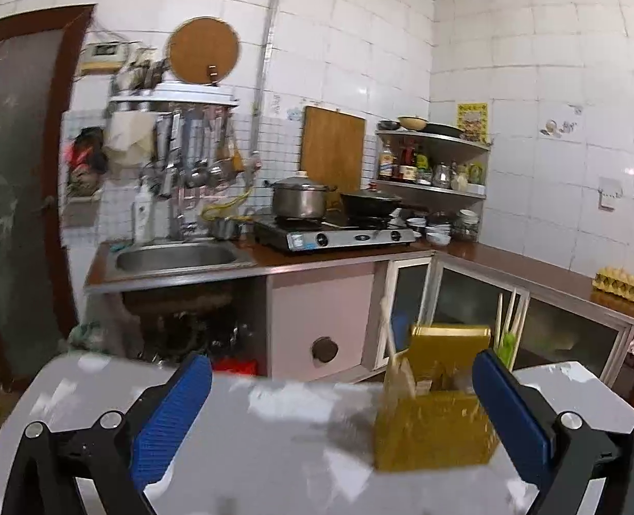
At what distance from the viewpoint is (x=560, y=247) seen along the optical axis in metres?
1.437

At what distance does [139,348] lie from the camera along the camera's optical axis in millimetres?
1400

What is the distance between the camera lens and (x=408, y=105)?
2.008m

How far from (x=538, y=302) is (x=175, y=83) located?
1.879 m

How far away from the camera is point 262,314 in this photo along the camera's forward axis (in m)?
1.159

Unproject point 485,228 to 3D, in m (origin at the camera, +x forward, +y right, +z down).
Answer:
(1.866, 1.092, -0.193)

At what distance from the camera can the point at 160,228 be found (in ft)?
4.428

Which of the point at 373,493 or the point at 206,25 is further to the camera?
the point at 206,25

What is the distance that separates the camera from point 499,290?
127.1cm

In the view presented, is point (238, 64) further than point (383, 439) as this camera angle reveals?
Yes

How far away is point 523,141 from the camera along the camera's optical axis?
1.564 meters

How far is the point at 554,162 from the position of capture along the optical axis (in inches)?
55.45

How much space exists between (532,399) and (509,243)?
6.604 feet

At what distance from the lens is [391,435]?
29.3cm

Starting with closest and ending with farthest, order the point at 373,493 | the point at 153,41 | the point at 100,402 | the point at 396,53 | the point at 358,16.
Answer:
the point at 373,493
the point at 100,402
the point at 153,41
the point at 358,16
the point at 396,53

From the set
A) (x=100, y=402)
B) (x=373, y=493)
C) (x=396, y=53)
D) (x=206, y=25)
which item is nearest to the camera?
(x=373, y=493)

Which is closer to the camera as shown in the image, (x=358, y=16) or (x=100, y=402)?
(x=100, y=402)

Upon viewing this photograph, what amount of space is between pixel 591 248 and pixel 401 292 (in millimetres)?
1138

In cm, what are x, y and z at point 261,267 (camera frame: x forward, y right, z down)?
(105.5, -18.6, 3.1)

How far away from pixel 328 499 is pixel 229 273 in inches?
31.41

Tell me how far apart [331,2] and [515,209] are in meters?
1.711

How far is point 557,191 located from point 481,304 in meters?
0.846

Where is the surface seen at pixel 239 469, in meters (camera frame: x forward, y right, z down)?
(0.298, -0.094, 0.241)
